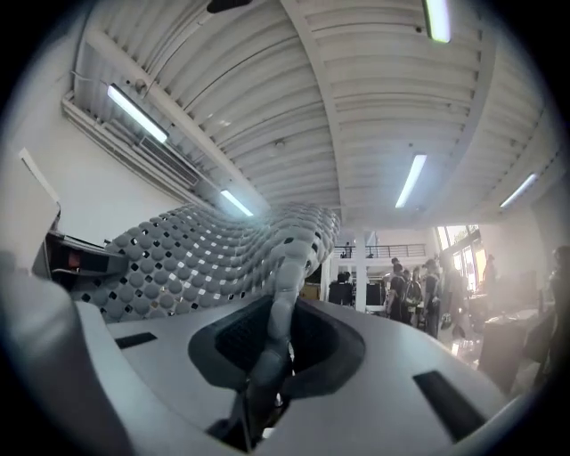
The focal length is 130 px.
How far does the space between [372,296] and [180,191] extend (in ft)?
15.552

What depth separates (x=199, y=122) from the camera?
4.488 feet

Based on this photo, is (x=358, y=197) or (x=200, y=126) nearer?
(x=200, y=126)

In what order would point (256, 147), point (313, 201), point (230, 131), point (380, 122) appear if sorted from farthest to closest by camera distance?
1. point (313, 201)
2. point (256, 147)
3. point (230, 131)
4. point (380, 122)

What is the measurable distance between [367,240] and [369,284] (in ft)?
19.900

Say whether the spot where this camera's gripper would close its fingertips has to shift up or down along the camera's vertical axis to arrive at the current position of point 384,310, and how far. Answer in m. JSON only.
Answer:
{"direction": "down", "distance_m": 1.538}

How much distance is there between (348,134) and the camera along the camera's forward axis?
53.66 inches

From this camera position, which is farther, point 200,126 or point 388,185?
point 388,185

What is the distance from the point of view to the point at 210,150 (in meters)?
1.663

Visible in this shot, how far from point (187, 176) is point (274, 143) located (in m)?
1.710

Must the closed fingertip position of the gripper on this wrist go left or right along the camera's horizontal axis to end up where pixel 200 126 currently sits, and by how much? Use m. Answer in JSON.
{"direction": "left", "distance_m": 1.116}

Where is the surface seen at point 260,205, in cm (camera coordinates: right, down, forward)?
(-47.1, -53.9, 291.1)

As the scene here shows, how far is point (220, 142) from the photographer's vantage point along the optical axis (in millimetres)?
1682

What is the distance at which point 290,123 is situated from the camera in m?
1.369

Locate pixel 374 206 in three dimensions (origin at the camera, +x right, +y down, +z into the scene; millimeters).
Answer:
(1985, -506, 2530)

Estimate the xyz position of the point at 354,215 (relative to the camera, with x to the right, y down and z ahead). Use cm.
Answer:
(177.6, -33.9, 306.9)

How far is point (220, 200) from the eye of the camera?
3.221 m

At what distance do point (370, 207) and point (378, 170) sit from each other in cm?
106.9

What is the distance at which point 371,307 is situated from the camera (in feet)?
7.535

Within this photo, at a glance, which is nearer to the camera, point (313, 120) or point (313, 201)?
point (313, 120)

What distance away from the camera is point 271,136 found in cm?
156.9

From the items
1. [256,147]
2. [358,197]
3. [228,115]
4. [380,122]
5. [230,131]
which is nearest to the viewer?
[380,122]

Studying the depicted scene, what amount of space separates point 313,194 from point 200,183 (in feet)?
7.983

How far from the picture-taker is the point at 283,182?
2.378m

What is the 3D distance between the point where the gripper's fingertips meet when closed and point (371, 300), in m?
3.518

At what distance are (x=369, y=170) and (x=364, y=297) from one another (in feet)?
8.125

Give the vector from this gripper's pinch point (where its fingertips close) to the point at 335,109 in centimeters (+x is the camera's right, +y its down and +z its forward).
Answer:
(54.3, -126.4, 92.0)
